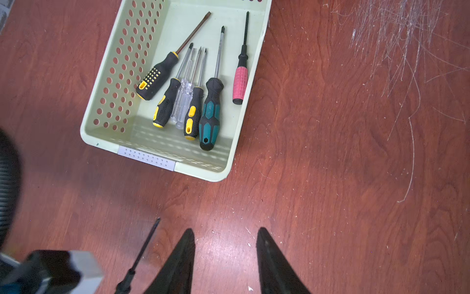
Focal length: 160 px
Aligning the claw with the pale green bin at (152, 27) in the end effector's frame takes 14.2 centimeters left and 13.4 centimeters up.
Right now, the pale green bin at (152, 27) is 35.2 centimeters from the gripper tips.
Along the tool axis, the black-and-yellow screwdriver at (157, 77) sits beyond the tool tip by 24.0 centimeters.
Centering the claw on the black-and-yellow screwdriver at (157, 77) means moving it 12.7 centimeters left and 5.9 centimeters up.
